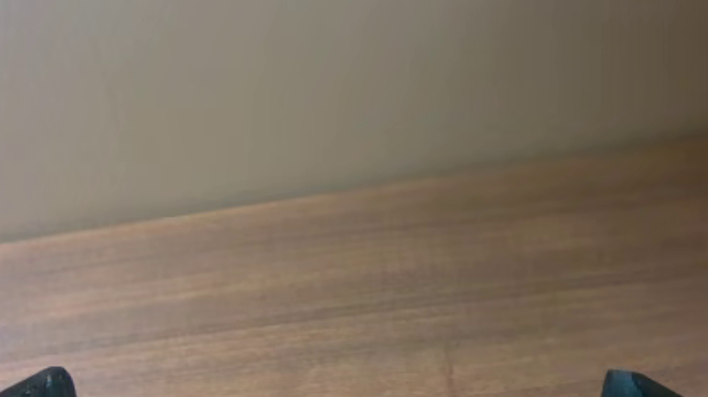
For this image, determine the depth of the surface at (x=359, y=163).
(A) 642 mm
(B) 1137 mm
(A)
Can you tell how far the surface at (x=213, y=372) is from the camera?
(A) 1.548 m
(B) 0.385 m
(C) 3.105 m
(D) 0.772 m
(B)
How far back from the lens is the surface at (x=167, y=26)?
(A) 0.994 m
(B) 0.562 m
(B)
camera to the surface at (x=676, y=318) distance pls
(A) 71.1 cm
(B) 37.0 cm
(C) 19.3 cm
(B)
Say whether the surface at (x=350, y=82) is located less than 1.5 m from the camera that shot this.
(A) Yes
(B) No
(A)
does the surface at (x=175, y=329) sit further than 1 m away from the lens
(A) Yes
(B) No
(B)
